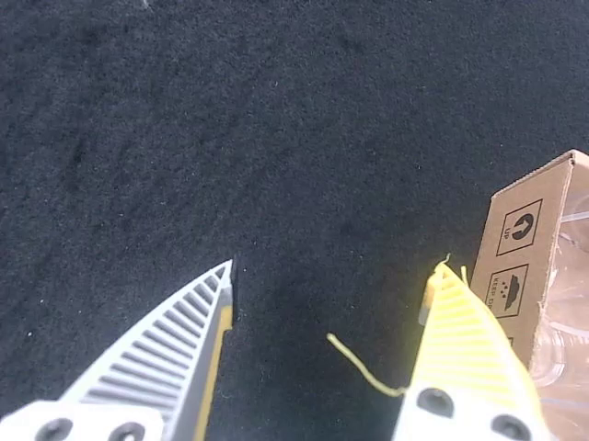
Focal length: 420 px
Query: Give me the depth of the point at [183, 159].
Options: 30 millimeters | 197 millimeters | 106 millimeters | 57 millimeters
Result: 197 millimeters
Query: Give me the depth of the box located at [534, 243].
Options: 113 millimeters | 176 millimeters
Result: 176 millimeters
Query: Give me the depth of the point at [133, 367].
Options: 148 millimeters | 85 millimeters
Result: 85 millimeters
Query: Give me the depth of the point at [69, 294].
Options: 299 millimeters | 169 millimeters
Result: 169 millimeters
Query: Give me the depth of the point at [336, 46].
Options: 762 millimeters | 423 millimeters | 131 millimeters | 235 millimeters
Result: 235 millimeters
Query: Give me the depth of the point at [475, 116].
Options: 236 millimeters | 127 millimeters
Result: 236 millimeters
